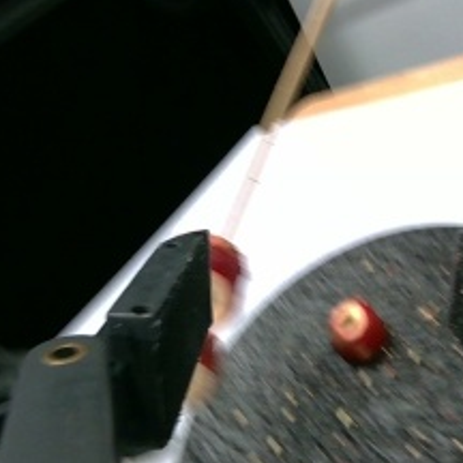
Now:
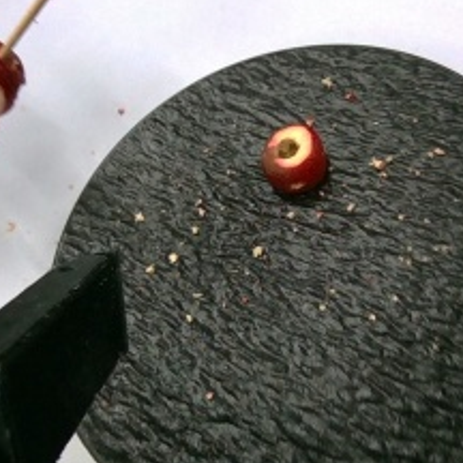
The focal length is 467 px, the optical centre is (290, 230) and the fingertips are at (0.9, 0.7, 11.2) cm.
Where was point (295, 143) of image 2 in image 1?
[353, 317]
